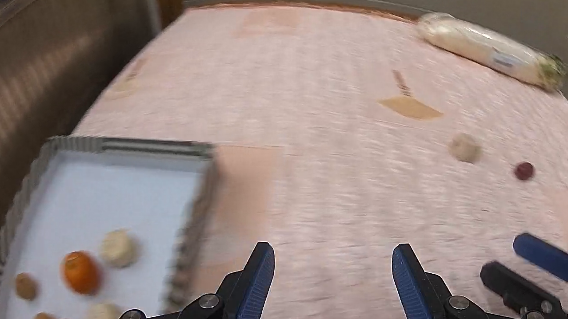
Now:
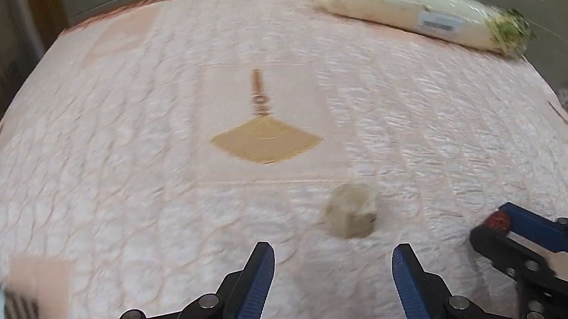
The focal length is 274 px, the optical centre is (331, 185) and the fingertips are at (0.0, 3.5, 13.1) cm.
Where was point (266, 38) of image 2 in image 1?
[395, 53]
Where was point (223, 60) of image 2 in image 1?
[370, 59]
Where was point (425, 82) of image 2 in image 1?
[494, 97]
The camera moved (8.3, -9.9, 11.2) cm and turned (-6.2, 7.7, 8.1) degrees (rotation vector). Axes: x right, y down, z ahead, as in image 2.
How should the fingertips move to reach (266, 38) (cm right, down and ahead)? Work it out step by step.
Match in image 1: (395, 53)
Lens distortion: too large to triangulate
Estimated depth ≈ 25.5 cm
Right of the camera ≈ -6.9 cm
Down from the camera ≈ -15.6 cm
Offset = (right, down, depth) - fingertips = (-6.9, -15.6, 25.5) - (0.0, 3.5, 13.1) = (-6.9, -19.1, 12.4) cm
Between the fingers? no
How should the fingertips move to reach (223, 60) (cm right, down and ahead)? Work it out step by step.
Match in image 1: (370, 59)
Lens distortion: too large to triangulate
Estimated depth ≈ 22.8 cm
Right of the camera ≈ -10.3 cm
Down from the camera ≈ -12.0 cm
Offset = (right, down, depth) - fingertips = (-10.3, -12.0, 22.8) - (0.0, 3.5, 13.1) = (-10.3, -15.5, 9.7) cm
Between the fingers? no
